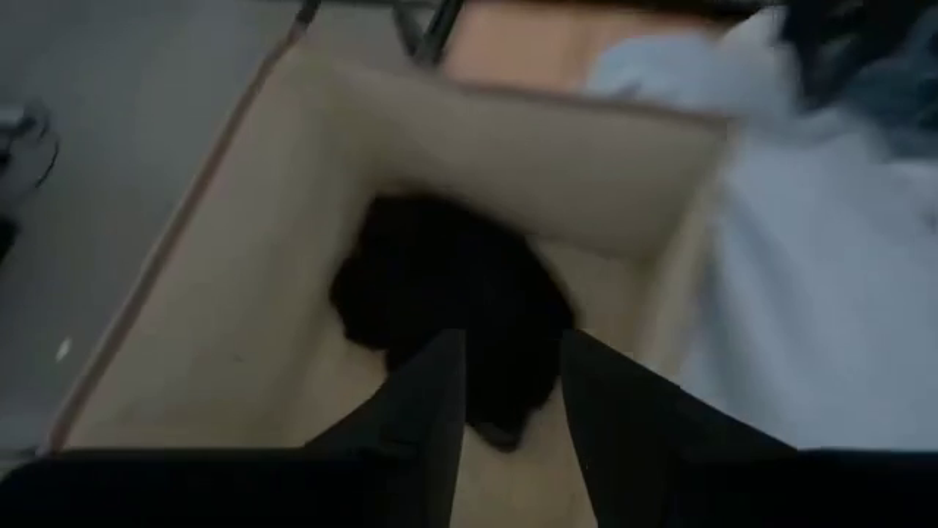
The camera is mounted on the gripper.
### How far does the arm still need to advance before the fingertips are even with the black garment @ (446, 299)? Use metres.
0.258 metres

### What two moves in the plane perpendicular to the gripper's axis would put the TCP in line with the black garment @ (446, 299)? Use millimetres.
Left by 33 millimetres; down by 101 millimetres

